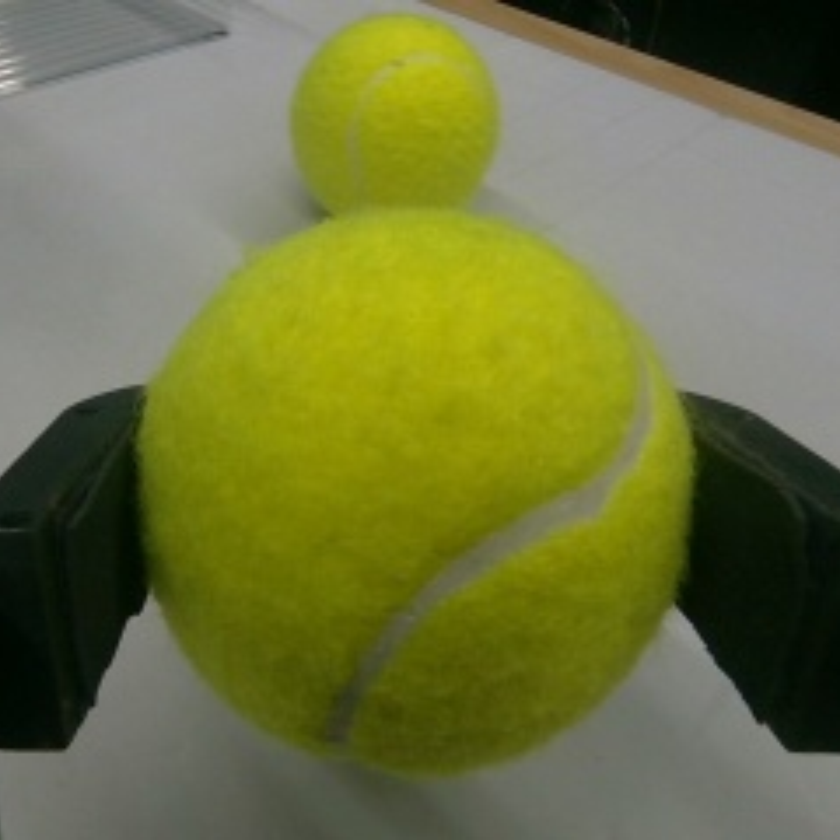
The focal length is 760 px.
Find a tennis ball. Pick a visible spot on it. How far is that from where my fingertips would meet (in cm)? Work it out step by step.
Where the fingertips would meet: pixel (398, 463), depth ≈ 11.2 cm
Tennis ball: pixel (393, 120), depth ≈ 21.3 cm
Forward = object depth - fingertip depth = 21.3 - 11.2 = 10.1 cm
Right of the fingertips ≈ 0.7 cm
Down from the fingertips ≈ -9.0 cm
Total distance = √(forward² + right² + down²) = √(10.1² + 0.7² + (-9.0)²) = 13.5 cm
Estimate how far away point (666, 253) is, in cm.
26.2
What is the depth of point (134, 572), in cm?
8.5
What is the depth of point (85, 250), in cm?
23.9
